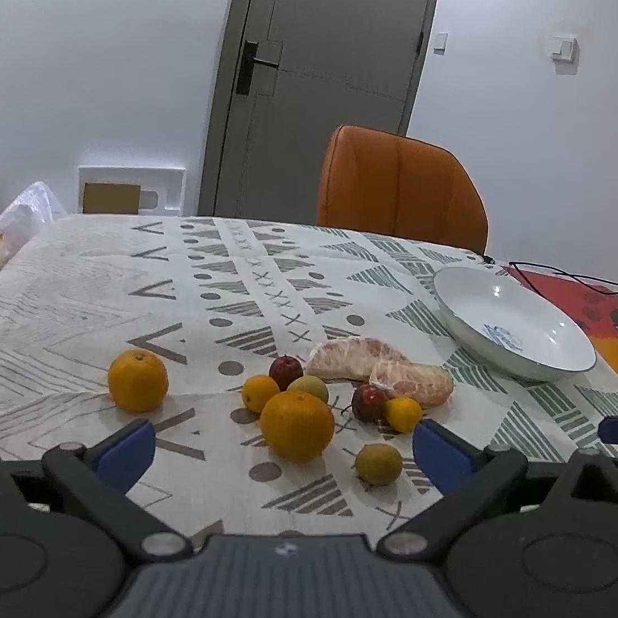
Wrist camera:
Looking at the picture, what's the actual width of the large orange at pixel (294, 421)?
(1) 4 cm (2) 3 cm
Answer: (1)
